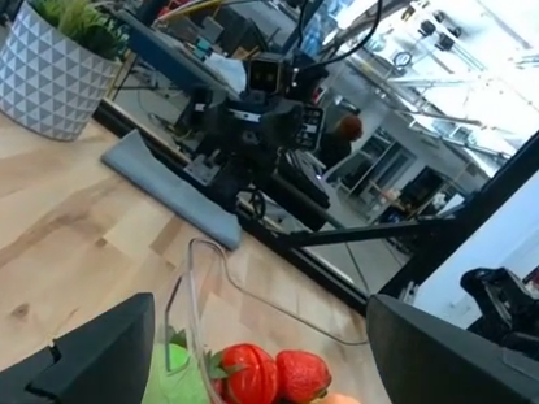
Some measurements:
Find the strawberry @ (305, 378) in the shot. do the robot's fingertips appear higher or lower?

higher

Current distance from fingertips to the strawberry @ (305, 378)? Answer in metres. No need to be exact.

about 0.23 meters

